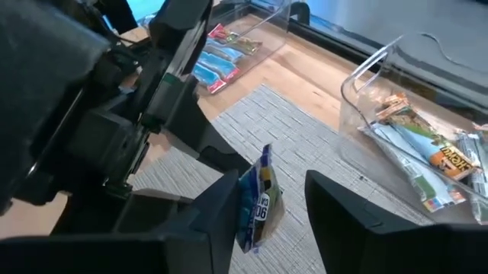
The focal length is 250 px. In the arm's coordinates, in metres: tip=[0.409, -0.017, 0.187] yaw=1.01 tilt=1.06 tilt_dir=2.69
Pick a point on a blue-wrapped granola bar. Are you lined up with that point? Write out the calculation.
Blue-wrapped granola bar: pixel (258, 199)
Where the gripper would land, going straight down: (272, 179)
Offset right in the picture ≈ -0.006 m
Offset up in the picture ≈ -0.013 m
Picture right, in the arm's axes = (cos(yaw), sin(yaw)) = (cos(1.01), sin(1.01)) = (0.532, 0.847)
Picture up, in the arm's axes = (-sin(yaw), cos(yaw)) = (-0.847, 0.532)
Move = offset right · picture right + offset up · picture up = -0.006 · (0.532, 0.847) + (-0.013) · (-0.847, 0.532) = (0.008, -0.012) m
New position = tip + move = (0.409, -0.017) + (0.008, -0.012) = (0.417, -0.029) m
Distance to move = √(0.008² + (-0.012)²) = 0.014 m
Lined up (within 0.02 m)? 0.014 < 0.02, so yes
